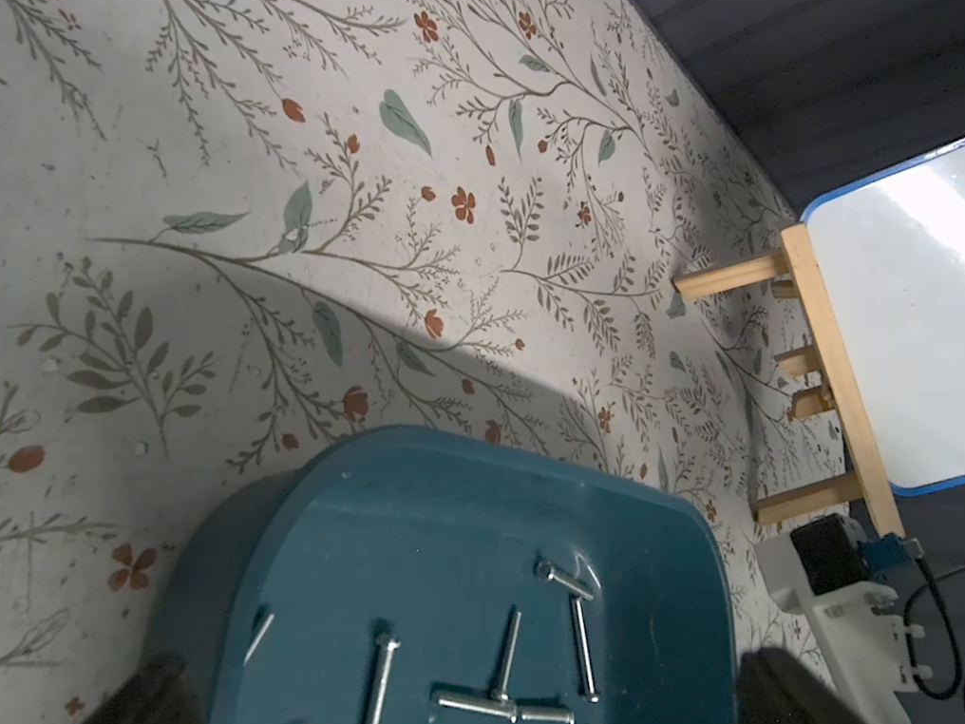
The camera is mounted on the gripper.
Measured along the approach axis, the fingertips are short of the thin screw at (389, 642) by 86 mm.
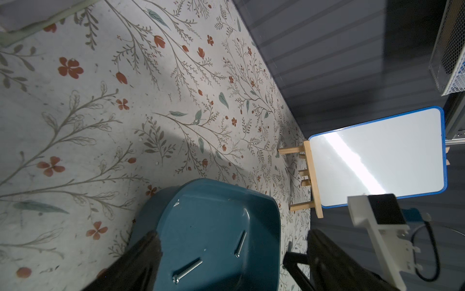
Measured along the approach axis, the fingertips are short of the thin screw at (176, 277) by 42 mm.
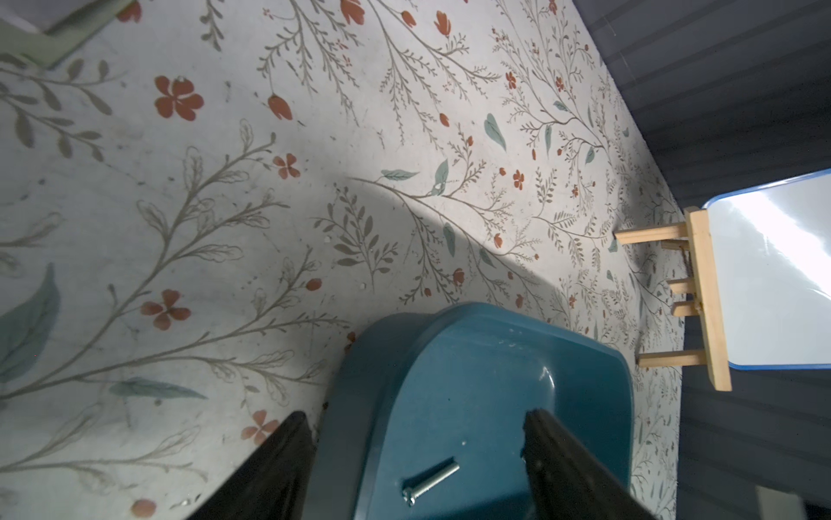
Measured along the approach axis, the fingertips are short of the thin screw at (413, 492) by 31 mm.
